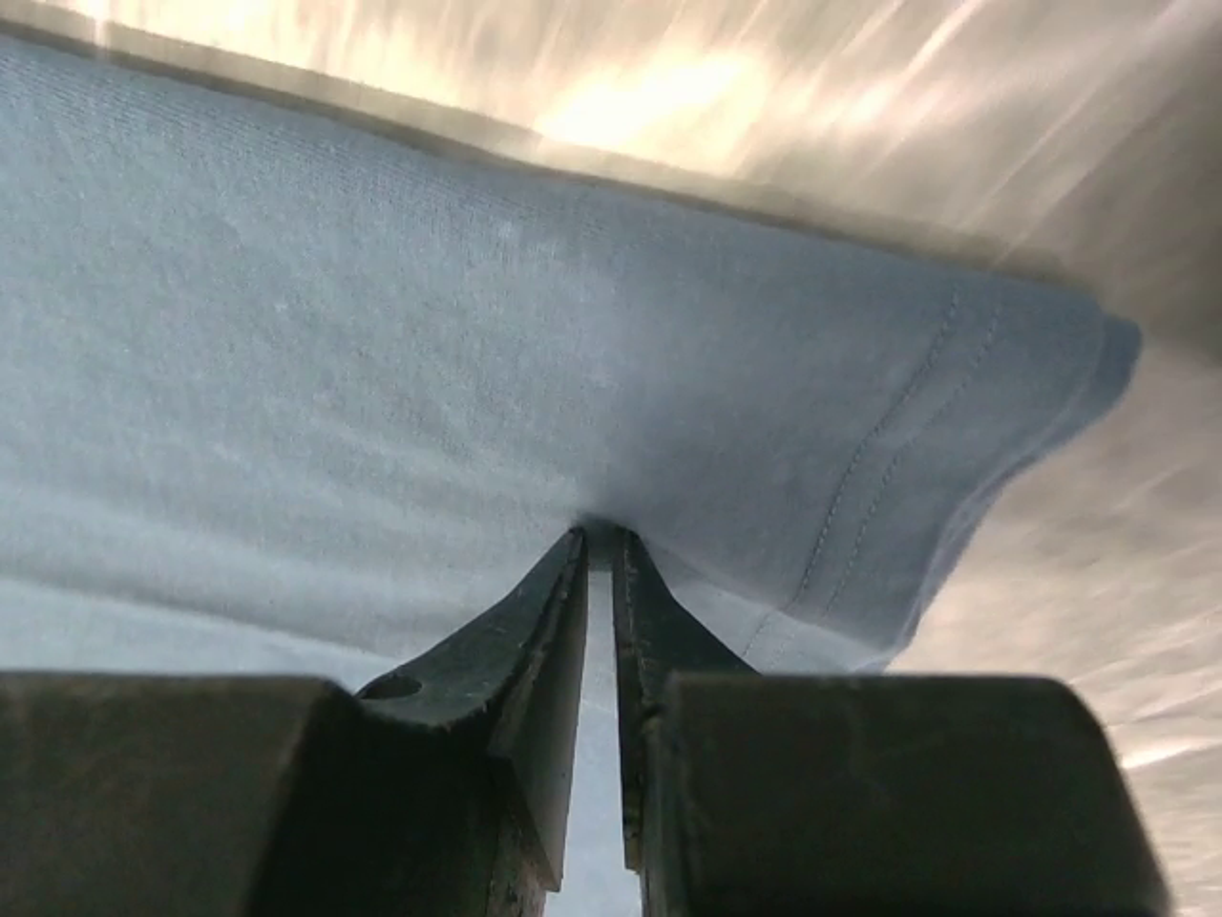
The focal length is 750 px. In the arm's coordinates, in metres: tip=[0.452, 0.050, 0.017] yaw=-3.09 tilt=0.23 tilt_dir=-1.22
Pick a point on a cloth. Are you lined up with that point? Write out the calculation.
Cloth: at (325, 367)
Where the gripper would land: (599, 545)
Offset right in the picture ≈ -0.046 m
Offset up in the picture ≈ 0.039 m
Picture right, in the arm's axes = (cos(yaw), sin(yaw)) = (cos(-3.09), sin(-3.09)) = (-0.999, -0.052)
Picture up, in the arm's axes = (-sin(yaw), cos(yaw)) = (0.052, -0.999)
Move = offset right * picture right + offset up * picture up = -0.046 * (-0.999, -0.052) + 0.039 * (0.052, -0.999) = (0.048, -0.037) m
Target = tip + move = (0.452, 0.050) + (0.048, -0.037) = (0.500, 0.013) m
Length of the move = sqrt(0.048^2 + (-0.037)^2) = 0.061 m
Lined up (within 0.02 m)? 0.061 >= 0.02, so no
